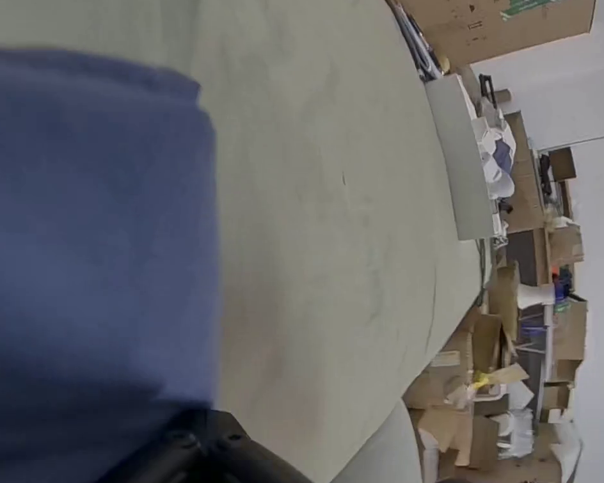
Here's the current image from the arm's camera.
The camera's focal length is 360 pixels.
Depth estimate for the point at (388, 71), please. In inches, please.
15.4

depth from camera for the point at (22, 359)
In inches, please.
2.6

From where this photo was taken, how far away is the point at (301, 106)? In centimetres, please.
20.8

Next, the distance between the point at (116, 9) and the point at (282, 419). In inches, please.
7.6

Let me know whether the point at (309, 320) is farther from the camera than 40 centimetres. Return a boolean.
false

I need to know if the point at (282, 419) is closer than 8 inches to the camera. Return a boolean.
true

